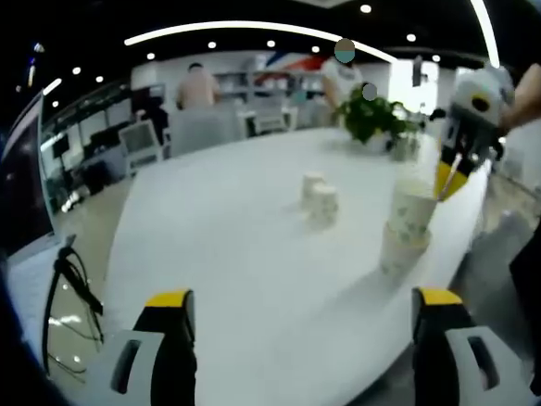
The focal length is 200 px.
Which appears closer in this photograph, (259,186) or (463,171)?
(463,171)

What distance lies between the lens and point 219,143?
113.5 cm

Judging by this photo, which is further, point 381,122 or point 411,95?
point 411,95

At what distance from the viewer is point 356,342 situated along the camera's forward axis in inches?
7.50

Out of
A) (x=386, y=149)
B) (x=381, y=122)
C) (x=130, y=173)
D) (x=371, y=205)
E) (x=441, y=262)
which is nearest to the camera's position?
(x=441, y=262)

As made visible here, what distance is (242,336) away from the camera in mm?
220

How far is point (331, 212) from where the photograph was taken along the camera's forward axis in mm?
379

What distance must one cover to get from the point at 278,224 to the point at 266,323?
229mm

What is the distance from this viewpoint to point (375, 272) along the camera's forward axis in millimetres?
286

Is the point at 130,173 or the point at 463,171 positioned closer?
the point at 463,171

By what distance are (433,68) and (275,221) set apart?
572.3 cm

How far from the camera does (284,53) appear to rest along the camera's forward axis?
4.34 m

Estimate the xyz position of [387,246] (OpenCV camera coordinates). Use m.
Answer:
(0.162, 0.060, 0.235)

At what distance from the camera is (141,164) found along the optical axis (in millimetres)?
1783

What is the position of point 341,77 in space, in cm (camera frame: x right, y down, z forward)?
(58.4, -112.0, 140.4)

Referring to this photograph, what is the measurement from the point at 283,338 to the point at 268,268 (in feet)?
0.43

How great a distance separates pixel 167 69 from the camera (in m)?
3.51

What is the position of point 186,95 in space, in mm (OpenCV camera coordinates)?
(-1029, -1245, 1931)

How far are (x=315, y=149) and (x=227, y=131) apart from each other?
0.56 m

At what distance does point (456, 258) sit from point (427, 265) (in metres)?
0.09

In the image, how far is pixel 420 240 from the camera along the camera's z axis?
0.658 ft

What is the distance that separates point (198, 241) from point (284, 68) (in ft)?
18.47

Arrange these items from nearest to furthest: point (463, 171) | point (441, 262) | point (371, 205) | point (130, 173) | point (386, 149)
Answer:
point (463, 171), point (441, 262), point (371, 205), point (386, 149), point (130, 173)
